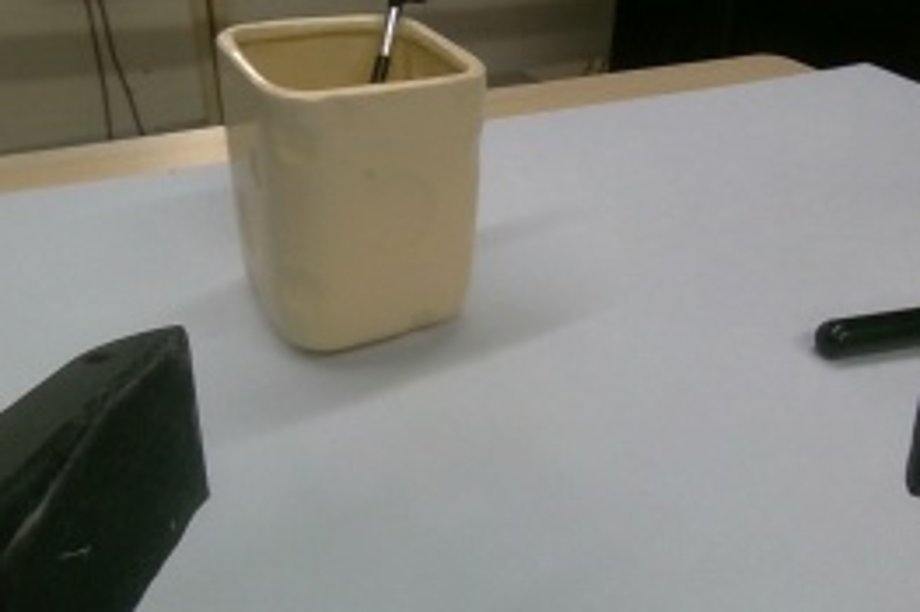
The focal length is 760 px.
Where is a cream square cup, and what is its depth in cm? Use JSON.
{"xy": [358, 169], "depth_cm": 25.3}
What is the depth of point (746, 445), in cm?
27.8
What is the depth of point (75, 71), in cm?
129.8
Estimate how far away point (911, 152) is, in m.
0.52
